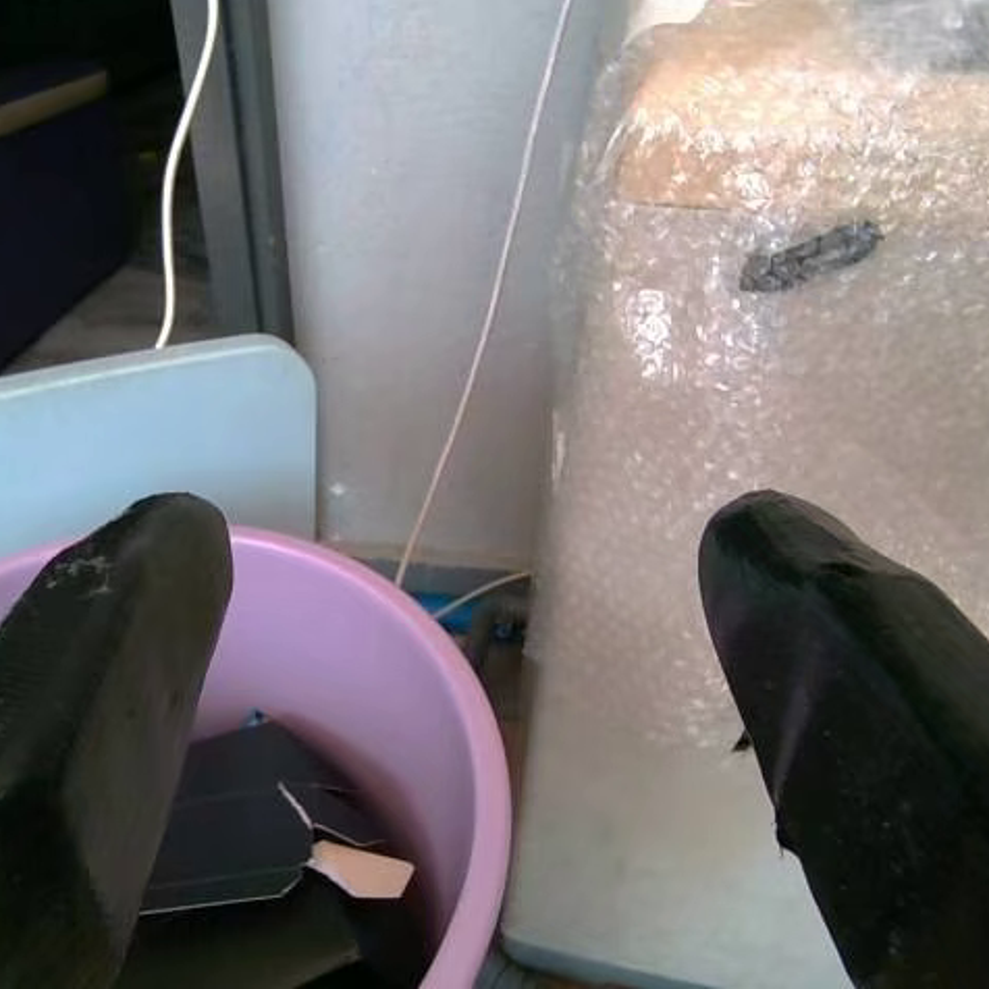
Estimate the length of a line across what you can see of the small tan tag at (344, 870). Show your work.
Actual size: about 4.6 cm
Edge pixels: (310, 862), (407, 885)
Apparent size = sqrt((407 - 310)^2 + (885 - 862)^2) = 100 px
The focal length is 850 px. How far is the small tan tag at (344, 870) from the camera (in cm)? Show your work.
Depth = focal length * actual size / apparent size = 850 * 4.6 / 100 = 39.1 cm
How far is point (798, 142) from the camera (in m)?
0.311
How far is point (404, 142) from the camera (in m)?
0.847
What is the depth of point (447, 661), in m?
0.367
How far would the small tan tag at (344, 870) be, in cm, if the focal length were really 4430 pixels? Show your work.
Depth = focal length * actual size / apparent size = 4430 * 4.6 / 100 = 203.8 cm
